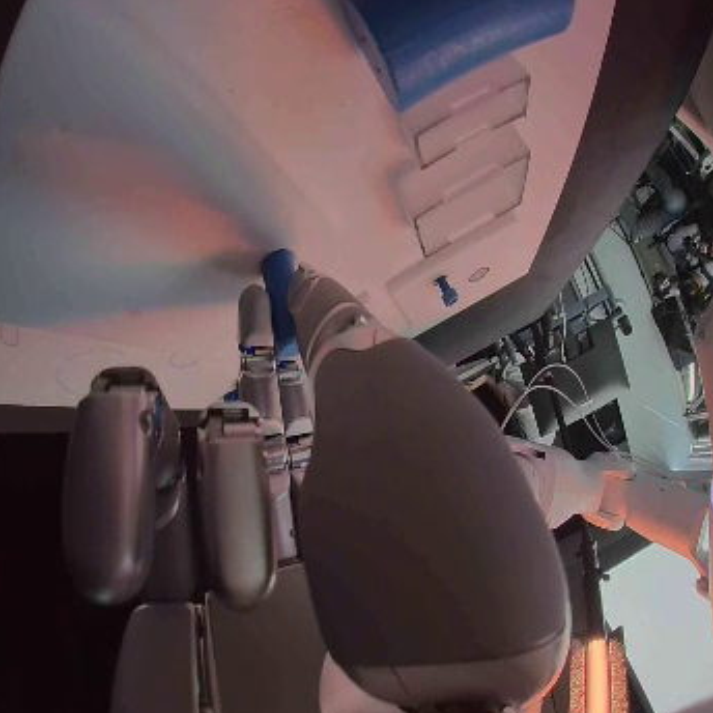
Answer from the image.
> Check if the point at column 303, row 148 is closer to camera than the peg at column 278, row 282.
Yes
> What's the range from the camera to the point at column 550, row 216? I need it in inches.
Around 8.5 inches
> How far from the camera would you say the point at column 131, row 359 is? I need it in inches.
Around 5.8 inches
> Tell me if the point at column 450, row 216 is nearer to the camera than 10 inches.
Yes
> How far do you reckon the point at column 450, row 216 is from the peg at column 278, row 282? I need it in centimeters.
Around 9.5 centimeters
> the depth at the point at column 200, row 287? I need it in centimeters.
Around 13.6 centimeters
